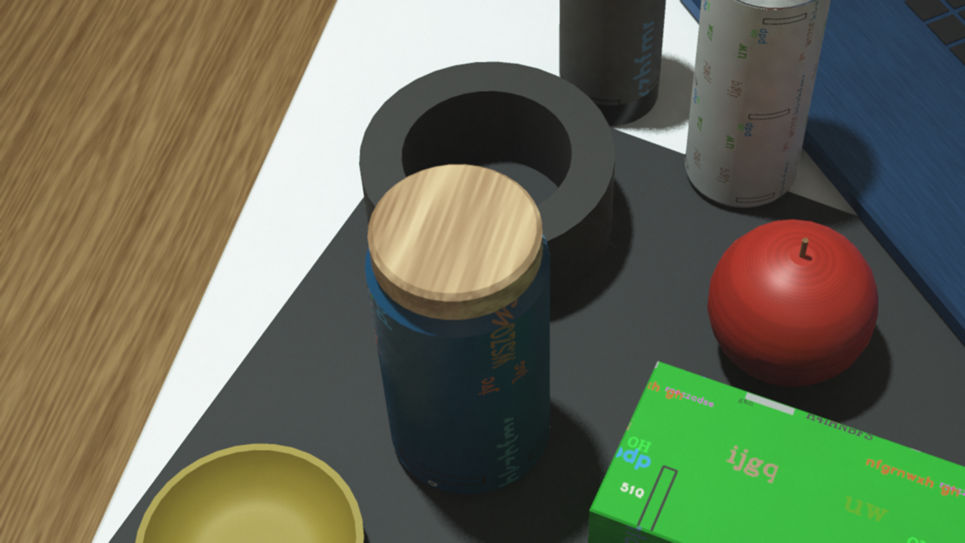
Depth-wise, of the surface at (859, 495) and the surface at (497, 156), the nearer is the surface at (859, 495).
The camera sees the surface at (461, 150) at a depth of 73.8 centimetres.
Measured from the camera, the jar at pixel (462, 326) is 54.0 centimetres away.
The surface at (859, 495) lies at a distance from the jar at pixel (462, 326) of about 15.1 centimetres.
Between the surface at (717, 376) and the surface at (461, 150), the distance is 16.8 centimetres.
